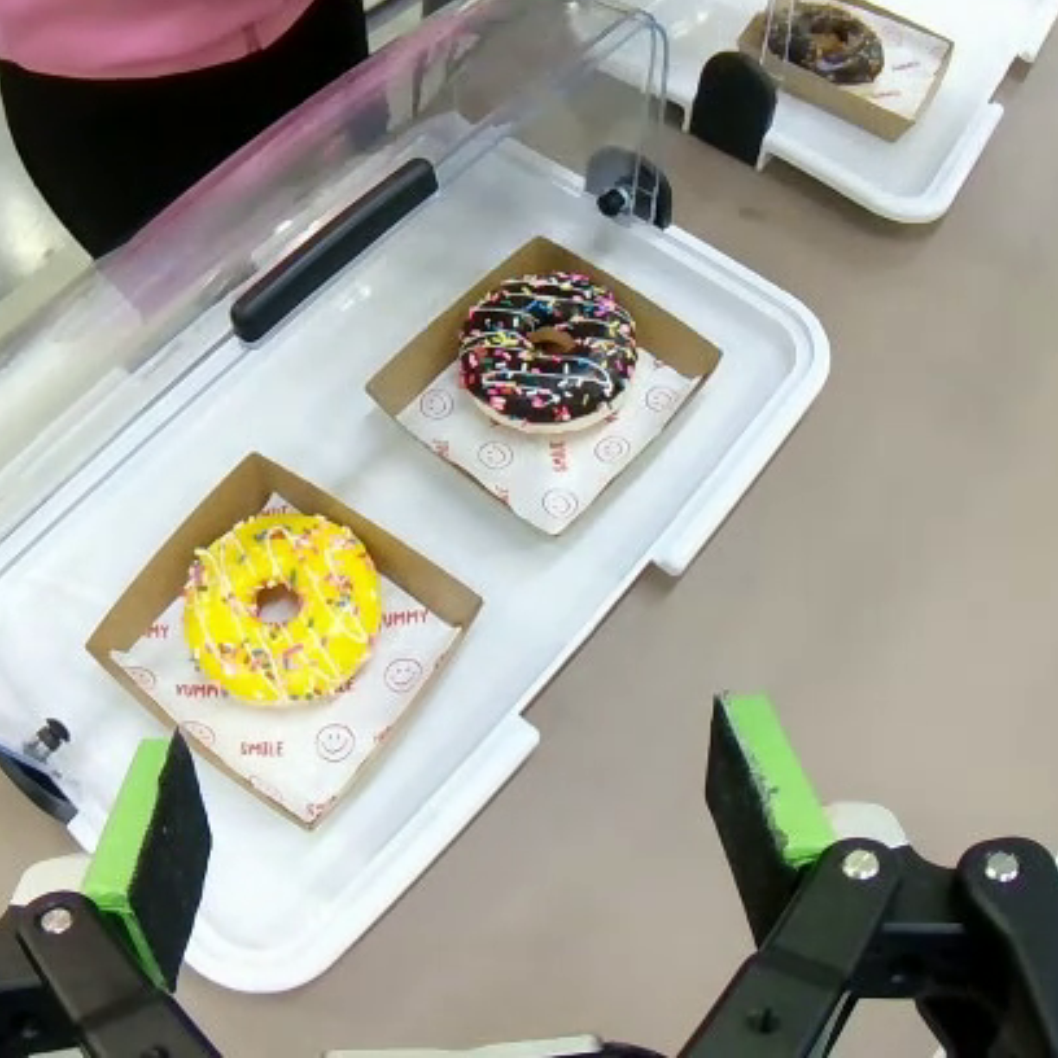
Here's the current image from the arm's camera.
Taking the yellow donut at x=268, y=662 as reference, the sprinkled donut at x=545, y=356 appears on the right side in the photo.
The sprinkled donut at x=545, y=356, when compared with the cardboard box at x=258, y=481 in the photo, sits on the right.
Along the image's vertical axis, the cardboard box at x=258, y=481 is displaced from the yellow donut at x=268, y=662 in this direction: up.
Sliding the yellow donut at x=268, y=662 over to the sprinkled donut at x=545, y=356 would move it in the image in this vertical direction: up.
